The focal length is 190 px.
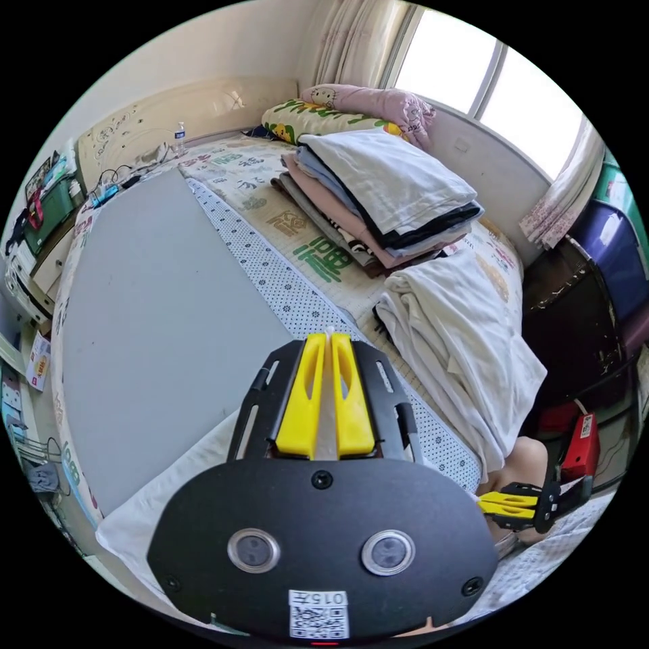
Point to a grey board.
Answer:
(155, 297)

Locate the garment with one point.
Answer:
(155, 487)

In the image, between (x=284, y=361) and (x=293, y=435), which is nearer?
(x=293, y=435)

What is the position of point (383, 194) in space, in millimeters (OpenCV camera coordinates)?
(105, -247, 284)

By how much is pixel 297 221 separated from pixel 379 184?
19.4 cm

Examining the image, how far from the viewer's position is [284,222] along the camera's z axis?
375 mm

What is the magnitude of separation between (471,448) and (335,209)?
0.493m

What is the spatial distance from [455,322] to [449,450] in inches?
7.40

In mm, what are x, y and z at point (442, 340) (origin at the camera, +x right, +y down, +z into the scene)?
(167, 14, 243)

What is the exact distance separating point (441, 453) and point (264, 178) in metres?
0.806

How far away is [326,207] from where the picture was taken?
0.341 metres

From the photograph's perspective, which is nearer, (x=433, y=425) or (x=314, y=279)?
(x=433, y=425)

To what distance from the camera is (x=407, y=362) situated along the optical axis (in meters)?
0.260

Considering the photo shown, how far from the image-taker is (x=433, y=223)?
286mm

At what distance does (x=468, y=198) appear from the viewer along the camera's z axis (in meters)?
0.280

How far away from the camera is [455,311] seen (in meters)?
0.238

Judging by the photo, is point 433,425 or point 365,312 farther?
point 365,312

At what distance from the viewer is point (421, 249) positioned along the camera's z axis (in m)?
0.319

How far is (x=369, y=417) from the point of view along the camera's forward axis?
70mm
